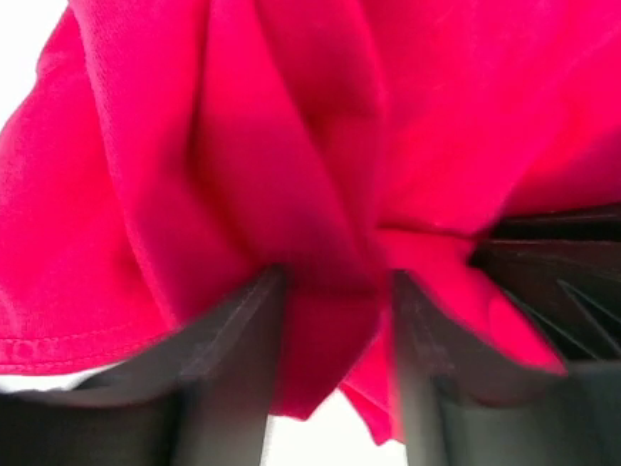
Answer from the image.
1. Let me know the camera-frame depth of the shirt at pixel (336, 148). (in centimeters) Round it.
approx. 13 cm
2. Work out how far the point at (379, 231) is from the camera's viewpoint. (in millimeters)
approx. 162 mm
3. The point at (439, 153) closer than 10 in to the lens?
yes
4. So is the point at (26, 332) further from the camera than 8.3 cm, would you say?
yes
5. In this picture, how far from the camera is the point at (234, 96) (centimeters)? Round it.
approx. 12 cm
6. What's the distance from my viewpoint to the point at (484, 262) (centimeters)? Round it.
approx. 19 cm
